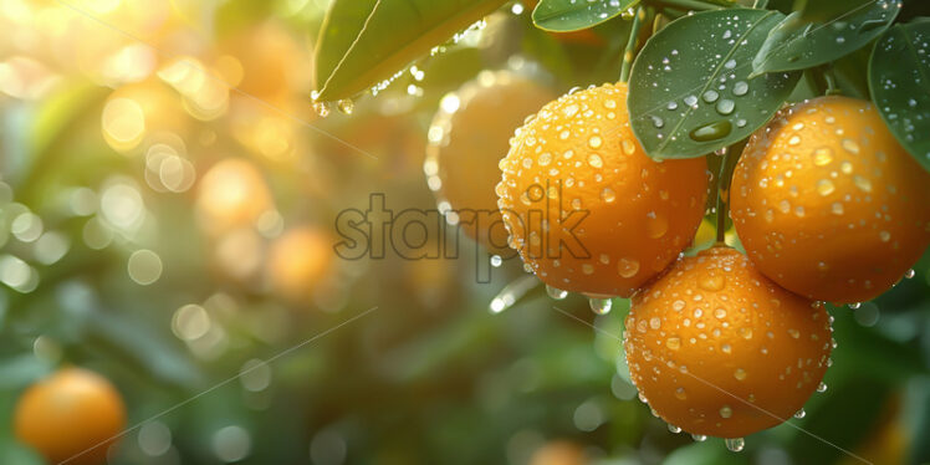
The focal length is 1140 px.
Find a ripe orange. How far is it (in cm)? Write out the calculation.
Position in the image: (597, 198)
Edges: (525, 126), (664, 267)
Size in the image = sqrt((664 - 525)**2 + (267 - 126)**2) = 198 px
Real size ~ 5.6 cm
Distance from the camera = focal length * real size / size in the image = 1140 * 5.6 / 198 = 32.2 cm
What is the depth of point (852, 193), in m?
0.297
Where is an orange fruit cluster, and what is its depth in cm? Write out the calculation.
Position in the image: (720, 292)
Edges: (504, 218), (906, 270)
Size in the image = sqrt((906 - 504)**2 + (270 - 218)**2) = 405 px
Real size ~ 11.4 cm
Distance from the camera = focal length * real size / size in the image = 1140 * 11.4 / 405 = 32.1 cm
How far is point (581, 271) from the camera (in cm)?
33.1
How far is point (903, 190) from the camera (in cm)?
29.8
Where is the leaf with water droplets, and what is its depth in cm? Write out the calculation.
Position in the image: (704, 83)
Edges: (638, 138), (783, 16)
Size in the image = sqrt((783 - 638)**2 + (138 - 16)**2) = 189 px
Real size ~ 5.0 cm
Distance from the camera = focal length * real size / size in the image = 1140 * 5.0 / 189 = 30.2 cm
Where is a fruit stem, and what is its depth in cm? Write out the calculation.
Position in the image: (724, 193)
Edges: (720, 244), (727, 147)
Size in the image = sqrt((727 - 720)**2 + (244 - 147)**2) = 97 px
Real size ~ 3.0 cm
Distance from the camera = focal length * real size / size in the image = 1140 * 3.0 / 97 = 35.3 cm
